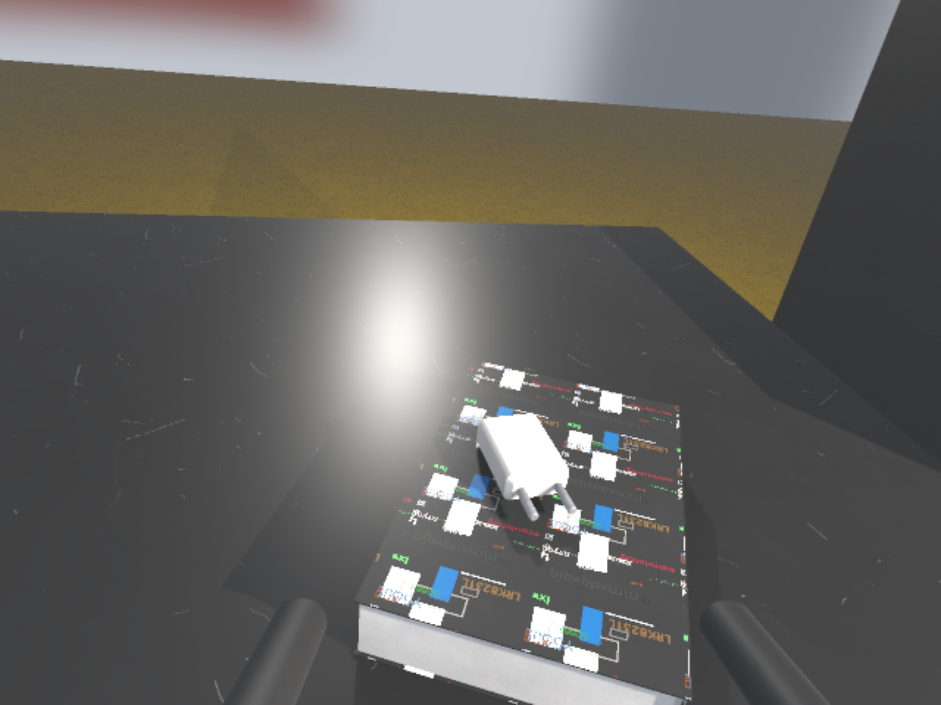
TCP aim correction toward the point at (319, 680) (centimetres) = 6.8 left, 9.4 down
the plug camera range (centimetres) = 31.2
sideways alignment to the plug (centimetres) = 1.9 right
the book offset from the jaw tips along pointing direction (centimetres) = 14.5
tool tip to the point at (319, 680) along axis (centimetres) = 12.7
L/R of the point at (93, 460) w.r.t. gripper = left
